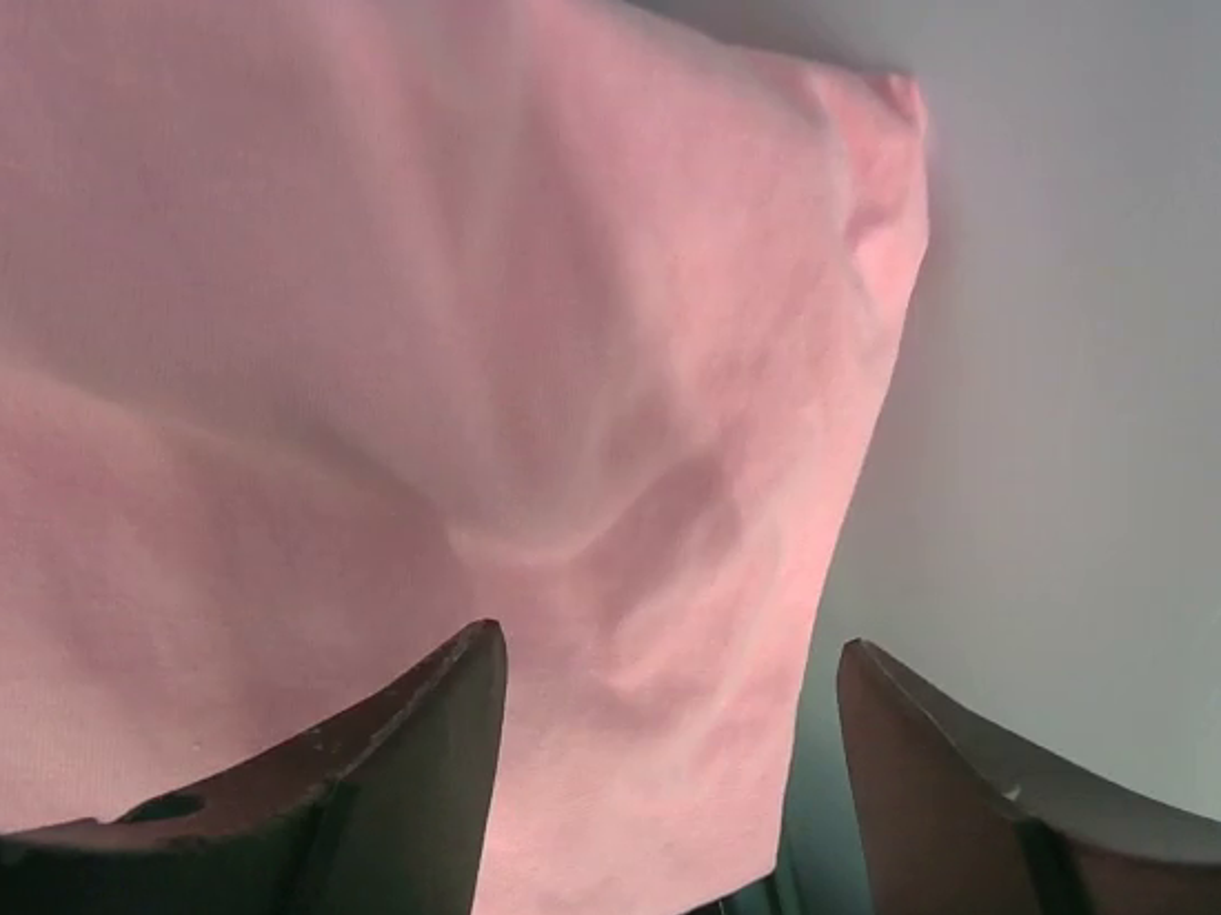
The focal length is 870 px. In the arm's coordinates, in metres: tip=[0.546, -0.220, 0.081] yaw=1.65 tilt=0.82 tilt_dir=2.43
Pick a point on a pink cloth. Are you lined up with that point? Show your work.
Pink cloth: pixel (609, 434)
Going straight down, the gripper lands at: (592, 611)
Error right in the image ~ 0.004 m
Error up in the image ~ 0.034 m
Image right, in the arm's axes = (cos(yaw), sin(yaw)) = (cos(1.65), sin(1.65)) = (-0.079, 0.997)
Image up, in the arm's axes = (-sin(yaw), cos(yaw)) = (-0.997, -0.079)
Move = error right * image right + error up * image up = 0.004 * (-0.079, 0.997) + 0.034 * (-0.997, -0.079) = (-0.034, 0.001) m
Goal = tip + move = (0.546, -0.220) + (-0.034, 0.001) = (0.512, -0.219) m
Length of the move = sqrt((-0.034)**2 + 0.001**2) = 0.034 m
Lined up (within 0.02 m)? 0.034 >= 0.02, so no
